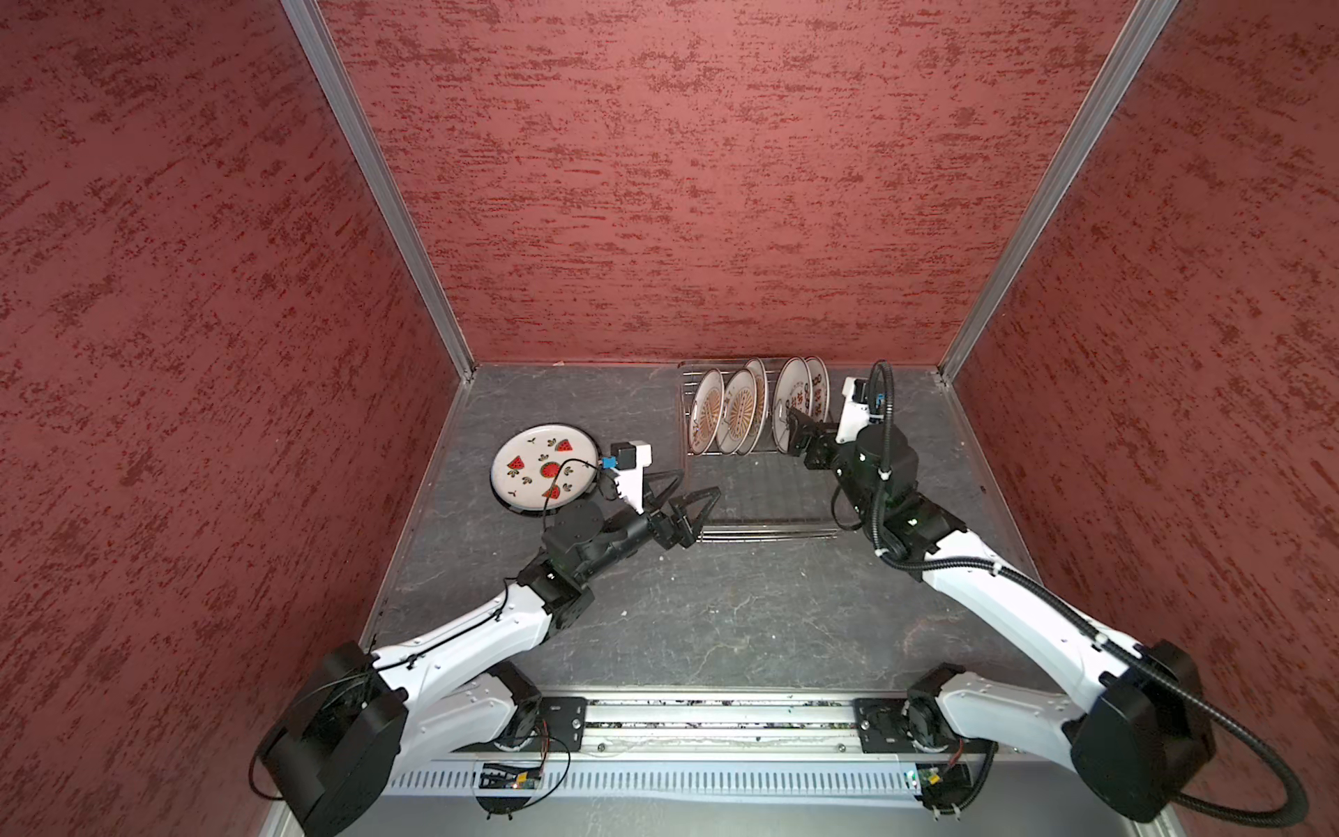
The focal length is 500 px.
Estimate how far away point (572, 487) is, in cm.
98.8
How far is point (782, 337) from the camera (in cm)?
121.6
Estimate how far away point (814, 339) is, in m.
1.218
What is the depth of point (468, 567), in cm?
91.5
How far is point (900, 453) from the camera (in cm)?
57.4
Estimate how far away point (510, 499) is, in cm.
96.6
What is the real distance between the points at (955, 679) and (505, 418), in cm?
96.2
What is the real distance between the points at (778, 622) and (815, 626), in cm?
6.3
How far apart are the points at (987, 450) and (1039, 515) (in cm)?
21.3
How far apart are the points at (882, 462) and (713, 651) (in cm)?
46.3
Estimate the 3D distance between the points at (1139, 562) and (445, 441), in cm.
130.5
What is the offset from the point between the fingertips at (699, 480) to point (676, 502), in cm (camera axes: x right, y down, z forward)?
-3.3, 1.5, -9.4
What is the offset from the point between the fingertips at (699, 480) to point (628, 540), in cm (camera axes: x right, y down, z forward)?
-9.6, 6.8, -7.3
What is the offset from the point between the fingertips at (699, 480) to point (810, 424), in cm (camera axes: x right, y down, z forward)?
15.2, -8.3, -3.5
